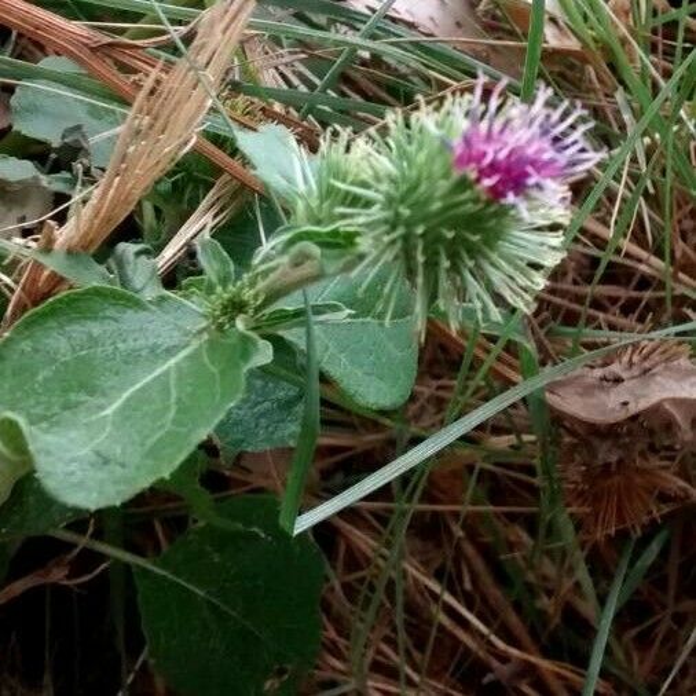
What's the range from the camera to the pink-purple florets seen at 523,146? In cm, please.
18.9 cm or so.

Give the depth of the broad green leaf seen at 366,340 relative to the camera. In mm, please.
About 237 mm from the camera.

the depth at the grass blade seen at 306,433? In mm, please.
The camera is 220 mm from the grass blade seen at 306,433.

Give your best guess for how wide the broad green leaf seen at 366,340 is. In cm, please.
Roughly 1.3 cm.

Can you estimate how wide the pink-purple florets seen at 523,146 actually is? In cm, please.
I'd estimate 1.4 cm.

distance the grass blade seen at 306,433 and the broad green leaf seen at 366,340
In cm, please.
Estimated: 2.2 cm.

